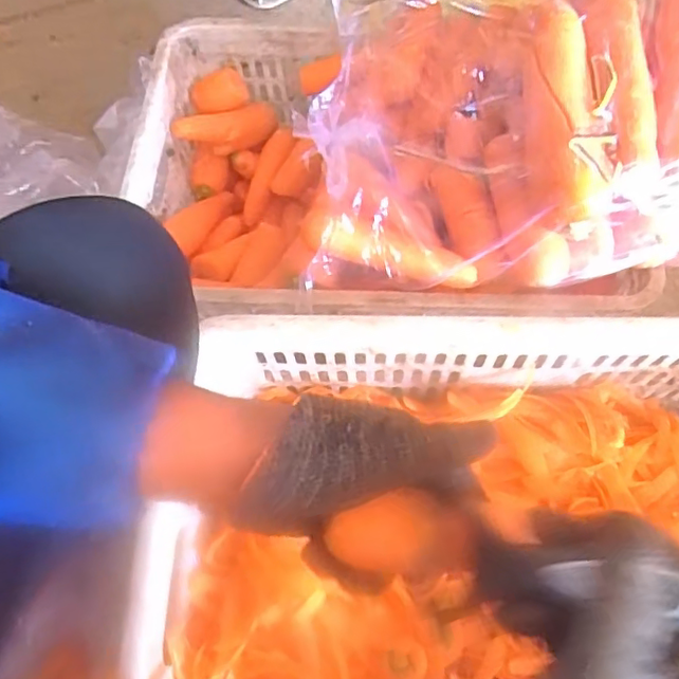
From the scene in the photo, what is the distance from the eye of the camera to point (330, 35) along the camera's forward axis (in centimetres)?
70.5

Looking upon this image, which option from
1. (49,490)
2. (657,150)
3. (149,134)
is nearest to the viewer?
(49,490)

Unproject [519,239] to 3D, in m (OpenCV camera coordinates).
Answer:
(0.145, -0.080, 0.488)

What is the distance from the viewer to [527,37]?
0.508 m

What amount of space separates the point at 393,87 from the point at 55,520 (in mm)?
489

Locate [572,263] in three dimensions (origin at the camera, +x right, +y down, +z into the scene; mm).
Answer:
(195, -63, 504)

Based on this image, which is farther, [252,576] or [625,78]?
[252,576]

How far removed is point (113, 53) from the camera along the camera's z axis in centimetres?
108.8

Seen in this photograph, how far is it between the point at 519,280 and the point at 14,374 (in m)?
0.389

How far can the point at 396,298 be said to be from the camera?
557mm

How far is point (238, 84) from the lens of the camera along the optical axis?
0.772m

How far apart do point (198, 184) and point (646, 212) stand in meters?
0.507

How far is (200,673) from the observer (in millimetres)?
465

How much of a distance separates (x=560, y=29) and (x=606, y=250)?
0.175 metres

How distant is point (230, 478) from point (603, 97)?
0.389 metres

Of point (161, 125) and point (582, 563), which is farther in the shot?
point (161, 125)

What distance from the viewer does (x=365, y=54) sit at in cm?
58.6

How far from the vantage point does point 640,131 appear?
17.92 inches

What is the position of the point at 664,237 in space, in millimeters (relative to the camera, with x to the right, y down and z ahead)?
(265, -83, 487)

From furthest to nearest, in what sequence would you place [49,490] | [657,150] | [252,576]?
[252,576] > [657,150] > [49,490]

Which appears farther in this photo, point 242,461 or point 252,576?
point 252,576

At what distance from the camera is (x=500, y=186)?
0.483 m

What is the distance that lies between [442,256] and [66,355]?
346 mm
